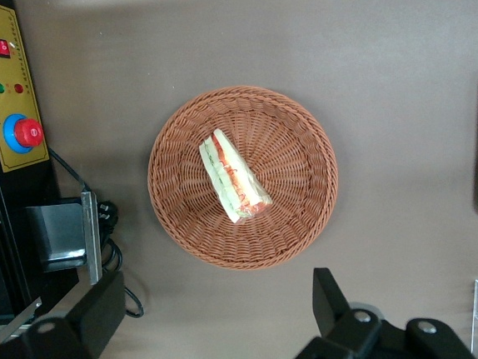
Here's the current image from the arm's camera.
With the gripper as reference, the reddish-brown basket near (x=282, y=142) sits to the right.
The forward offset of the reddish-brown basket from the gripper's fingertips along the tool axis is 371 millimetres.
